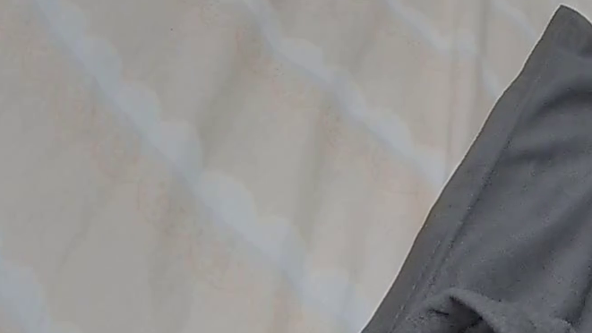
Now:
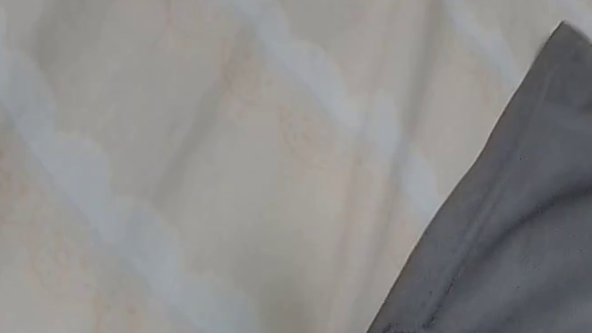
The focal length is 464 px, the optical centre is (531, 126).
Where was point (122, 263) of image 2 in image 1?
[332, 98]
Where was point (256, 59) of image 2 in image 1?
[389, 15]
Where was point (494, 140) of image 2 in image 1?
[528, 66]
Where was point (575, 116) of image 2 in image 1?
[577, 56]
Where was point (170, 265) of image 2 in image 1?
[359, 102]
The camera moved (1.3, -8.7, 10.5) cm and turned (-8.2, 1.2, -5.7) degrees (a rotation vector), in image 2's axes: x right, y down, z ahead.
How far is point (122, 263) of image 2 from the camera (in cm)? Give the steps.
In image 1: (332, 98)
Lens distortion: too large to triangulate
Depth by eye ≈ 9.3 cm
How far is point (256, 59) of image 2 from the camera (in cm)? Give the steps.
In image 1: (389, 15)
Lens distortion: too large to triangulate
Depth by eye ≈ 14.1 cm
